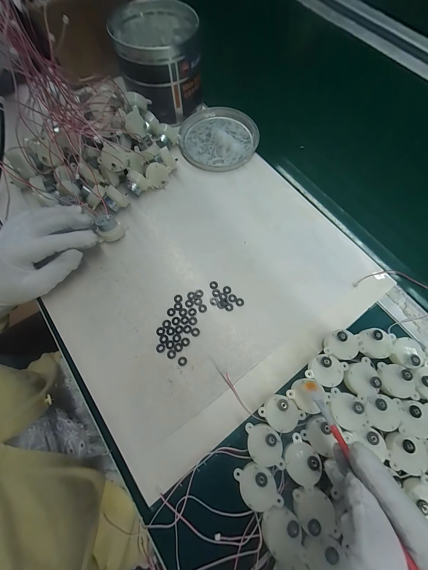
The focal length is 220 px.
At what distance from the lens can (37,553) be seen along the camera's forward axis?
16.8cm

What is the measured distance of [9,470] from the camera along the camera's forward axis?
0.593ft

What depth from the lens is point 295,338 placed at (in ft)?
0.87

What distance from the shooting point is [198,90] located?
35.8 centimetres

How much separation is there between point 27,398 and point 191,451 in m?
0.19

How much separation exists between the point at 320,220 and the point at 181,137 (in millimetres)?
257

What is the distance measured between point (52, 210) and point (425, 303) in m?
0.48

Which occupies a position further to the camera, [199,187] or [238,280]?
[199,187]

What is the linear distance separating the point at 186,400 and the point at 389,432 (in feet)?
0.67

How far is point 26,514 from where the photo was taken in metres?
0.17

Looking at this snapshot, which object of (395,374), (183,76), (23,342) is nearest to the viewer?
(395,374)

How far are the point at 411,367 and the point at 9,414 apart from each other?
40.4cm

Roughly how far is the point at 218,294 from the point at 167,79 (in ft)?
1.04

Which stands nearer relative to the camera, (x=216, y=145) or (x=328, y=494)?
(x=328, y=494)

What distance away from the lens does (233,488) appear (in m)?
0.22

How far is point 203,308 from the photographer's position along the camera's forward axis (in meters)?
0.28

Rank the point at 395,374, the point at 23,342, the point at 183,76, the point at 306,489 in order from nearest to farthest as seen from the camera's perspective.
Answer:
the point at 306,489, the point at 395,374, the point at 183,76, the point at 23,342

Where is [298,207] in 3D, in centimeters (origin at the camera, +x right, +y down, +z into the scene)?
(12.7, -11.5, 32.6)

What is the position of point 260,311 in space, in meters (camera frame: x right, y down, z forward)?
(0.058, 0.034, 0.277)

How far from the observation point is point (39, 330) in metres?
0.52

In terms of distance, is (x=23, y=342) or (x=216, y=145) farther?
(x=23, y=342)

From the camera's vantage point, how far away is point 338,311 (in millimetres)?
276

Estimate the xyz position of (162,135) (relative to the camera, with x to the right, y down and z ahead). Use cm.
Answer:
(-7.8, -22.8, 33.4)
